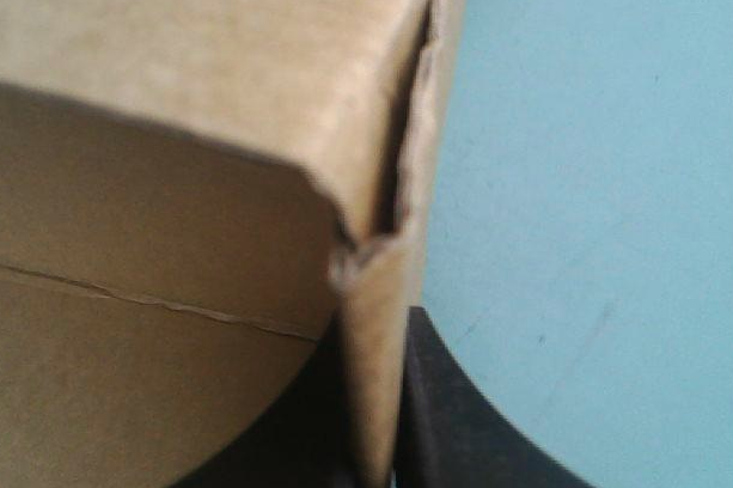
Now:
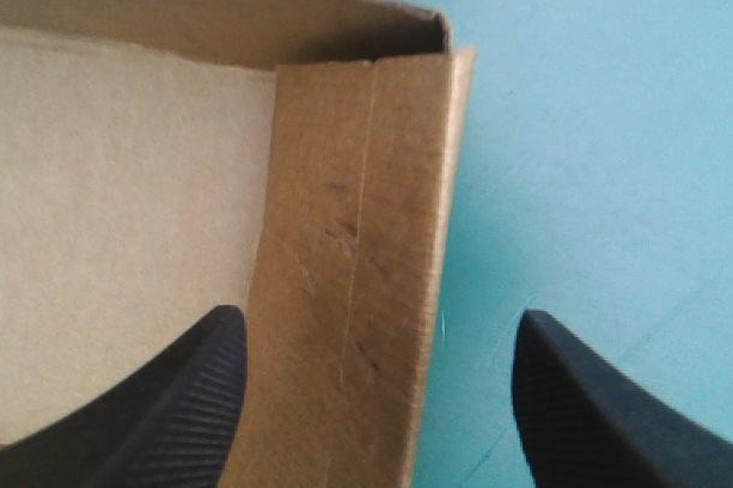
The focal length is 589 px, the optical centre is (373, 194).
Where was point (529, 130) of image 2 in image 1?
[514, 116]
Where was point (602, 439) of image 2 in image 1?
on the gripper
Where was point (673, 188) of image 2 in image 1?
[606, 163]
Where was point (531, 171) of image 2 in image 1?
[515, 142]
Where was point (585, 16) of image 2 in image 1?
[552, 51]
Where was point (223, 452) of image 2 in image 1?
on the gripper
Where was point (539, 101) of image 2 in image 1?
[522, 98]
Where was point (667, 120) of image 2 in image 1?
[602, 119]
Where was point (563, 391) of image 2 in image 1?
on the gripper
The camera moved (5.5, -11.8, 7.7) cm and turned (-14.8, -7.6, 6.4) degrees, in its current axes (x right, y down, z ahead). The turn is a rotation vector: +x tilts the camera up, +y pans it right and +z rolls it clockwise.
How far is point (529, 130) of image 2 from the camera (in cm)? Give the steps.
In image 1: (514, 116)
Lens distortion: small
Corrected for the turn = (514, 116) rotated by (14.8, 7.6, -6.4) degrees = (595, -78)
Parallax in y = -78 - 130 = -208 px
Pixels from centre = -78 - 194 = -272 px
Depth = (focal length * move down - pixels from centre * move ahead) / parallax = (589 * (-11.8) - (-272) * 7.7) / (-208) = (-6950.2 - (-2094.4)) / (-208) = -4855.8 / (-208) = 23.3 cm
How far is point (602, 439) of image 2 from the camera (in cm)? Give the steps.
In image 1: it moves with the camera, so can't triangulate
Depth: about 8.1 cm
